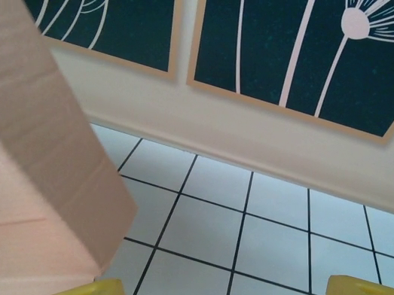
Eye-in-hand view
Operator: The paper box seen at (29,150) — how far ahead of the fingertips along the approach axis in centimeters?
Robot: Approximately 2.4 centimeters
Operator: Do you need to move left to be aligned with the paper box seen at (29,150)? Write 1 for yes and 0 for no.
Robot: 1
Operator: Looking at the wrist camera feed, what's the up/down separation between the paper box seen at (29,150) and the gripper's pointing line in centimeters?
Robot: 3.9 centimeters up
